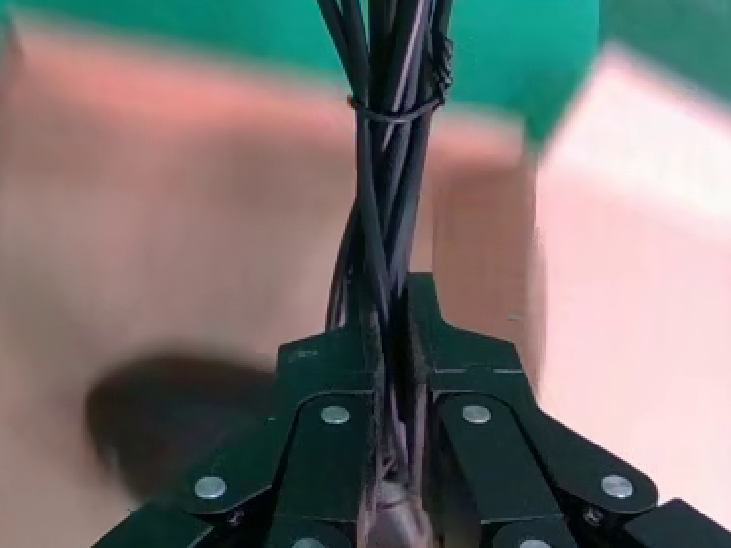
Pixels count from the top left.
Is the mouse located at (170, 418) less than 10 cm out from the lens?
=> nope
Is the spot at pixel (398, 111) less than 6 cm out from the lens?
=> nope
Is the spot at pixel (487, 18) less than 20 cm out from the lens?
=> nope
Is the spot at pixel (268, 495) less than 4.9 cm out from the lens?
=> nope
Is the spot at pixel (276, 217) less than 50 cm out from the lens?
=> yep
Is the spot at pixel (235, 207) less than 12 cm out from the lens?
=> nope
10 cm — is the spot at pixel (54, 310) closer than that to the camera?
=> nope
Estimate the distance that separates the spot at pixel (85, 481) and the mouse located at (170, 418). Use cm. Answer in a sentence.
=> The direct distance between the spot at pixel (85, 481) and the mouse located at (170, 418) works out to 3.2 cm.
